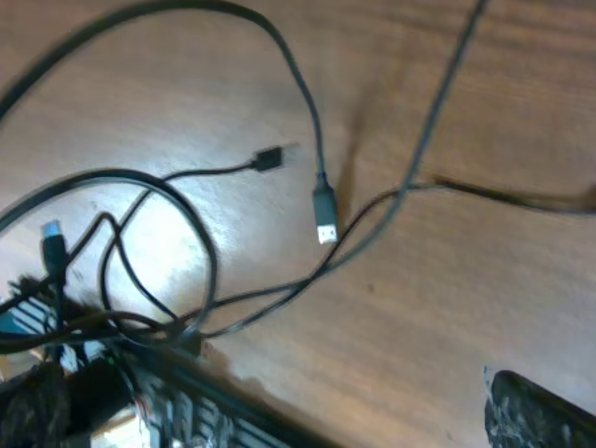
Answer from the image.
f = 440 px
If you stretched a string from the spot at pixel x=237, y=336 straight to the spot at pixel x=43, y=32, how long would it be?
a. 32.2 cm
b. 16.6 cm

a. 32.2 cm

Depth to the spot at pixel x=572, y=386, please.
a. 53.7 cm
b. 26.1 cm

b. 26.1 cm

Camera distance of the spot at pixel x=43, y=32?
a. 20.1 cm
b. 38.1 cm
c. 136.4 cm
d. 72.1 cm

b. 38.1 cm

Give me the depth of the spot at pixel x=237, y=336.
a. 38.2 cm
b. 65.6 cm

a. 38.2 cm

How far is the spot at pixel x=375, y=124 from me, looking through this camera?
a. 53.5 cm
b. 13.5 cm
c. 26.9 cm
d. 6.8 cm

c. 26.9 cm

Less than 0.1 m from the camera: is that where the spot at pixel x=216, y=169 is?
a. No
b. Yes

a. No

